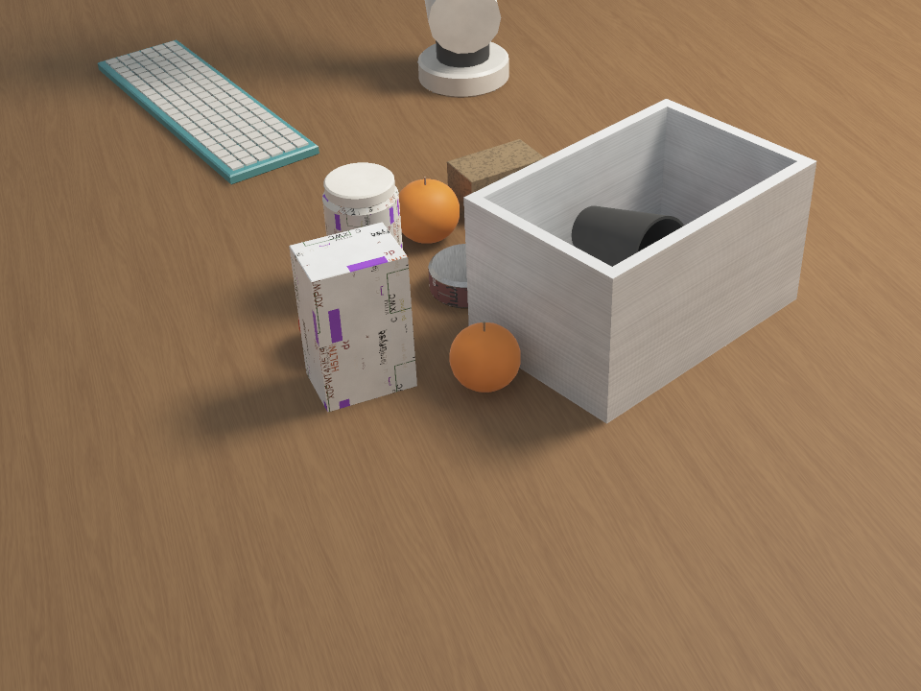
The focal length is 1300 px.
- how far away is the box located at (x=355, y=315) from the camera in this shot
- Approximately 1.24 m.
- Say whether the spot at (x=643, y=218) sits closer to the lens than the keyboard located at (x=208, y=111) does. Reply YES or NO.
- YES.
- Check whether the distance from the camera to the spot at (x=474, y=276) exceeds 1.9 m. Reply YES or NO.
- NO.
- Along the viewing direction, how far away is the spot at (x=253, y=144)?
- Approximately 1.71 m.
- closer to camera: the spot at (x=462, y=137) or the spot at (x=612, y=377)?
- The spot at (x=612, y=377).
